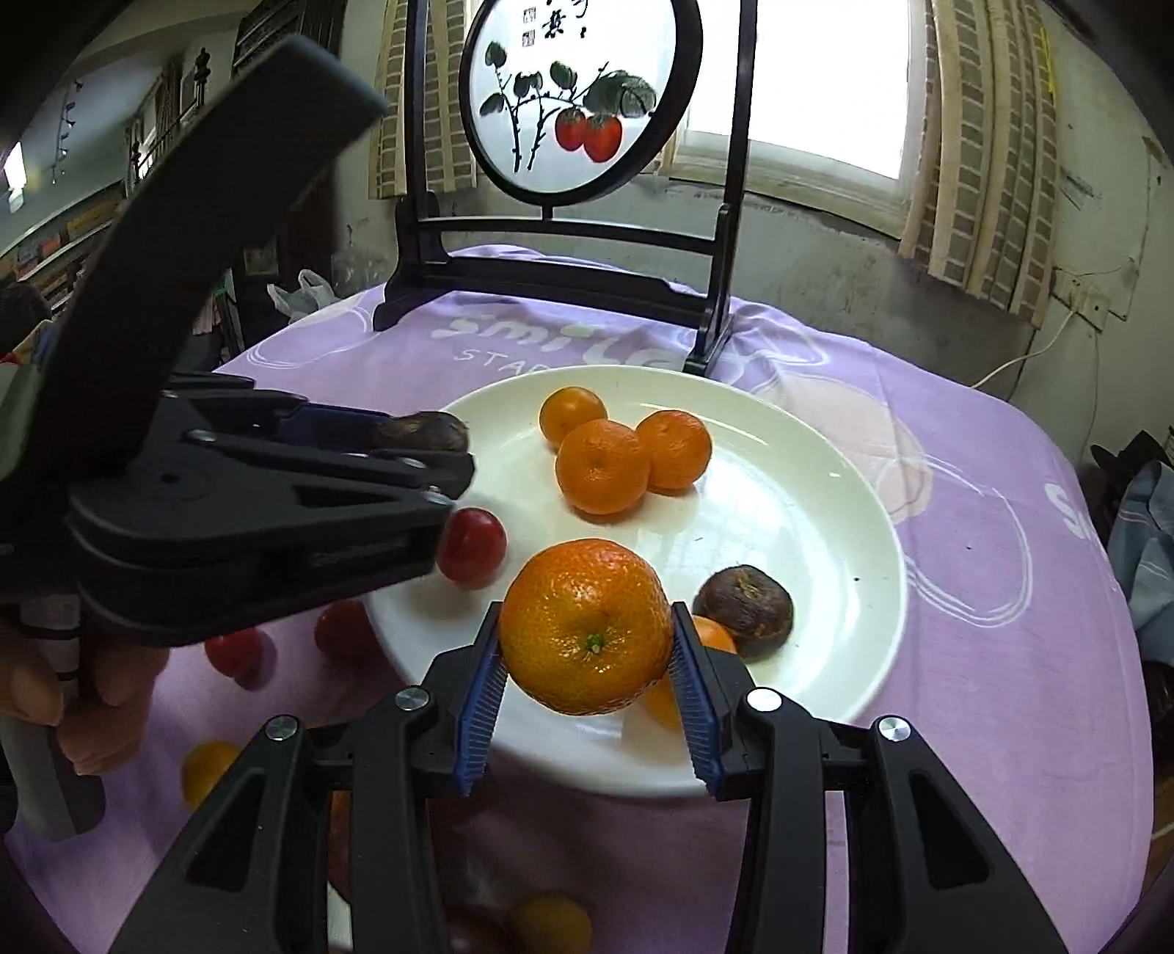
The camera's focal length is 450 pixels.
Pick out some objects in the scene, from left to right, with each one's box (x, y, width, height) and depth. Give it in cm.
red cherry tomato: [204, 627, 60, 53]; 14.2 cm
white plastic bag: [267, 269, 73, 55]; 92.2 cm
red cherry tomato: [314, 600, 69, 69]; 15.5 cm
white plate: [367, 365, 539, 432]; 24.0 cm
red cherry tomato: [584, 115, 39, 48]; 27.6 cm
dark brown mushroom: [692, 565, 102, 97]; 16.1 cm

